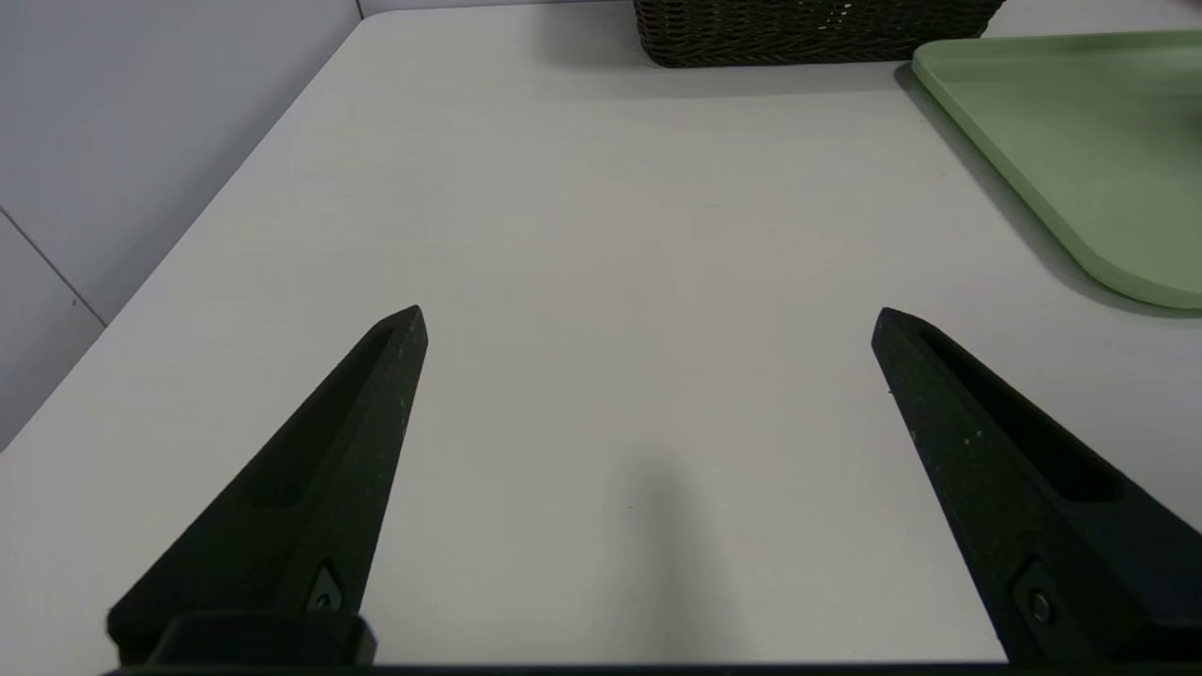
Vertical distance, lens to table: 6.9 inches.
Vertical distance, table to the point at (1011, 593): 3.7 inches.
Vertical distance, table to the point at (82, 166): 1.7 inches.
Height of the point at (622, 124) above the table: 0.0 inches.
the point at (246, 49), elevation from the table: 1.5 inches.
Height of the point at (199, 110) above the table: 1.1 inches.
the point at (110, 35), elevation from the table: 3.2 inches.
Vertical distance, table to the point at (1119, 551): 4.3 inches.
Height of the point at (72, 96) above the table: 2.7 inches.
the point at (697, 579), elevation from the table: 0.0 inches.
